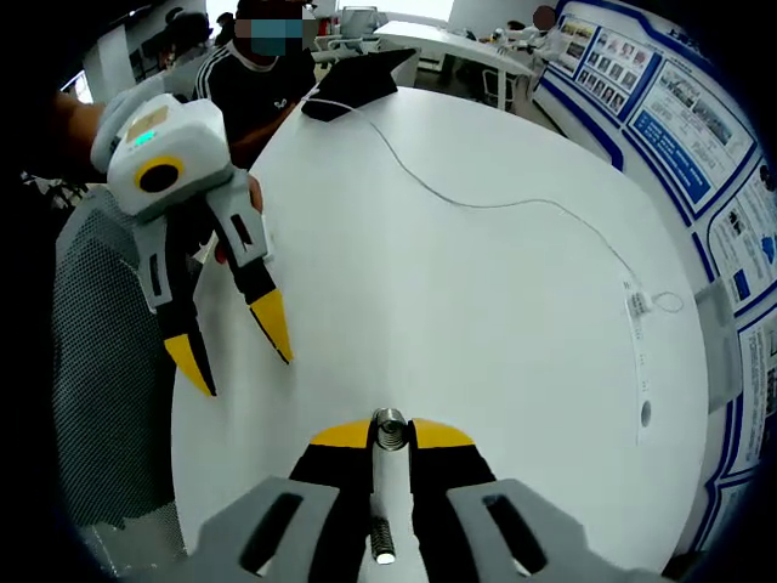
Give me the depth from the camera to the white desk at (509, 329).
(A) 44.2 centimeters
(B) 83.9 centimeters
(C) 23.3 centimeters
C
